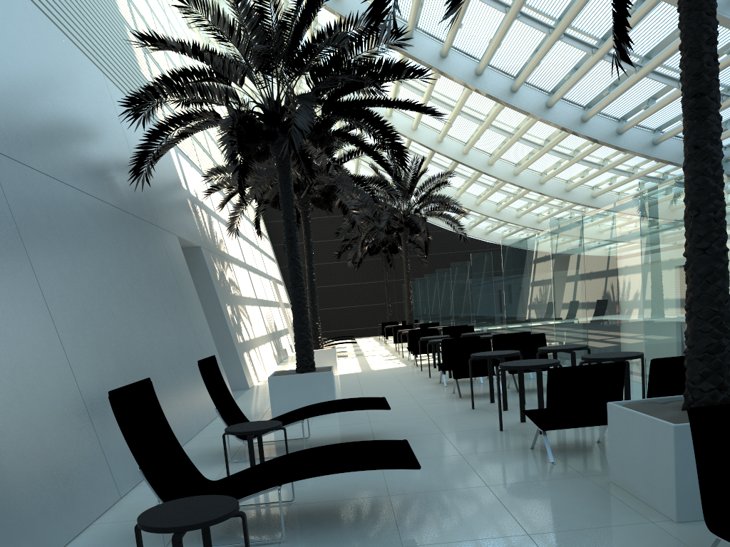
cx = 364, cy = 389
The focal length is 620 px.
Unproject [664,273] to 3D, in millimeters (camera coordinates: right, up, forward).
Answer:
(3199, 1233, 6648)

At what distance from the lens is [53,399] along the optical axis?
511 centimetres

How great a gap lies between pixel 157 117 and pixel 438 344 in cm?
781

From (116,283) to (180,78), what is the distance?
3.81m

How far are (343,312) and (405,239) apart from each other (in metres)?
12.0

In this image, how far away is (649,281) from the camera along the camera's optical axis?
6.65 metres

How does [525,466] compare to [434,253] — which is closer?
[525,466]

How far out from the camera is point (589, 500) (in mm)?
4589

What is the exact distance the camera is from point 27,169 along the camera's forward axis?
19.7 ft

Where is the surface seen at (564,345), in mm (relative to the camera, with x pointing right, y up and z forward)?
(2910, 641, 9045)

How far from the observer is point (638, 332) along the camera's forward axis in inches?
312

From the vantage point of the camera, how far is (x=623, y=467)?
4.72 meters

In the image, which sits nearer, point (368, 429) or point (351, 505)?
point (351, 505)

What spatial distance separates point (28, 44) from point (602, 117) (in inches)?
517

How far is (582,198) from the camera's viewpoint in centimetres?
2167

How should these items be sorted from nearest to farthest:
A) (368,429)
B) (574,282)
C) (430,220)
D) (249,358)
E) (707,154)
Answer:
1. (707,154)
2. (368,429)
3. (574,282)
4. (249,358)
5. (430,220)

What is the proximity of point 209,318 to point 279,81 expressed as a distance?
5996 millimetres

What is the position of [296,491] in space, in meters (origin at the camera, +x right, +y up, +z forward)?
(-0.61, -0.91, 5.49)

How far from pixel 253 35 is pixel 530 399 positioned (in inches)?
257

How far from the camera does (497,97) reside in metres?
15.3

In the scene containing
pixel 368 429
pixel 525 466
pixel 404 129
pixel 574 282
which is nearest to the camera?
pixel 525 466

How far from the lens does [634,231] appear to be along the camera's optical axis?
7.77 metres

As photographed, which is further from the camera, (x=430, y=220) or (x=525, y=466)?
(x=430, y=220)
